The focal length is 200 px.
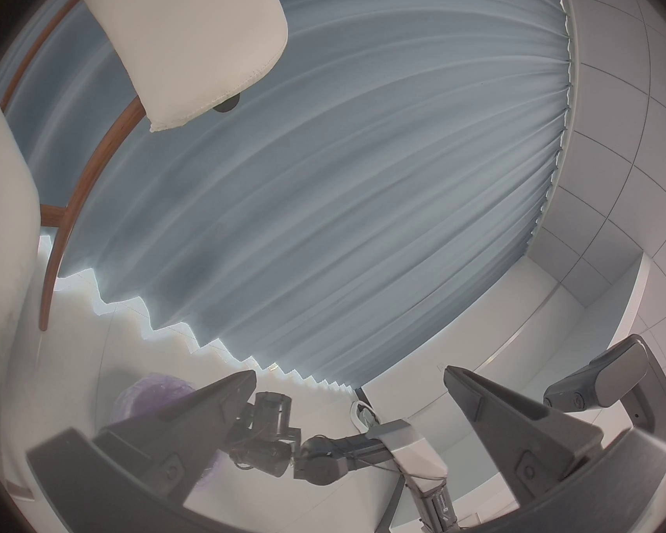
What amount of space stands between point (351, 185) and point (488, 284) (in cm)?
202.9

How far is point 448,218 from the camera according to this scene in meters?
0.830

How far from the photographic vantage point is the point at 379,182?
636 millimetres

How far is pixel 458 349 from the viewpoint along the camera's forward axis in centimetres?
176.0

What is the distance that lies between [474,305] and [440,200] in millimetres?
1723

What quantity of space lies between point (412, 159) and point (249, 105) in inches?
20.67

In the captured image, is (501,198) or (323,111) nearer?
(323,111)

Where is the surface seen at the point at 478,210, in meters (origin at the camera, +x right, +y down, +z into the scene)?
(0.759, -0.300, 0.890)

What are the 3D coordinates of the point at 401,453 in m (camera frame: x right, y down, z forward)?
(0.091, 0.260, 0.206)

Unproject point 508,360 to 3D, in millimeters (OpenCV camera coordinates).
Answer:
(1744, 939, 1472)

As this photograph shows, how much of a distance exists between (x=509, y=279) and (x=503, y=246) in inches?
33.27

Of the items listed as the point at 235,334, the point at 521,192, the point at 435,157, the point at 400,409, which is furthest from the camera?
the point at 400,409

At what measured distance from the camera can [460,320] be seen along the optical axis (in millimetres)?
1876

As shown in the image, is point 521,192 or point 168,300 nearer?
point 168,300

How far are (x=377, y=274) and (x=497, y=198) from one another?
842 mm

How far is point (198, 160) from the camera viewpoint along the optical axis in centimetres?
36.9

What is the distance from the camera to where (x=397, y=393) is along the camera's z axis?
5.941ft

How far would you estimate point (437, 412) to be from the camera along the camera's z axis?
1.558 m

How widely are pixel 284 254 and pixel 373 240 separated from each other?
1.079 ft

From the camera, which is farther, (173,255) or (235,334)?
(235,334)

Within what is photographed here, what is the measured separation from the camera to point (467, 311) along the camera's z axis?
1.890 m

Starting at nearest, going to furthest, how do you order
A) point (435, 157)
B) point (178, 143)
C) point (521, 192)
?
1. point (178, 143)
2. point (435, 157)
3. point (521, 192)

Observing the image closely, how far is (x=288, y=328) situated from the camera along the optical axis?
846 millimetres
